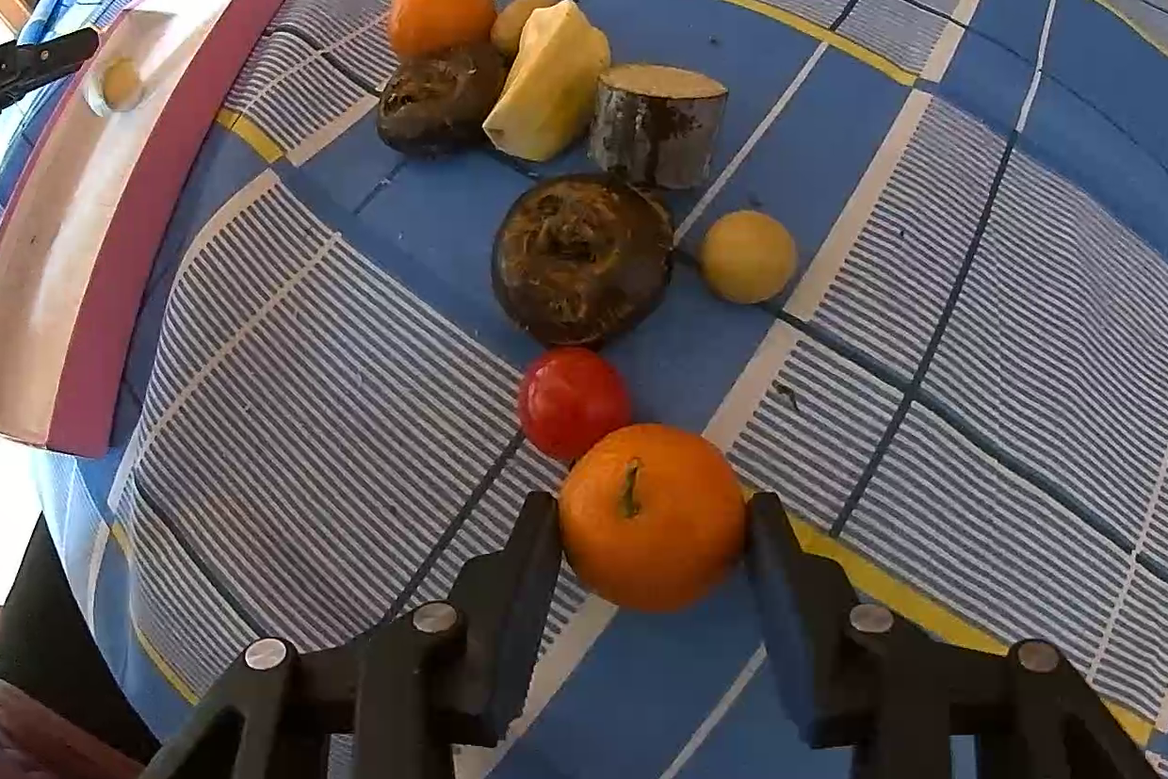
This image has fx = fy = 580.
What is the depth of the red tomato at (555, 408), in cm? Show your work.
Real size ≈ 2.6 cm
Opposite edges: (521, 431), (616, 369)
Size in the image = √((616 − 521)² + (431 − 369)²) = 113 px
Depth = focal length × real size ÷ size in the image = 580 × 2.6 ÷ 113 = 13.3 cm
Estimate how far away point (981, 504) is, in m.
0.13
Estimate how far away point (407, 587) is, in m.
0.13
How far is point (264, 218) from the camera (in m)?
0.16
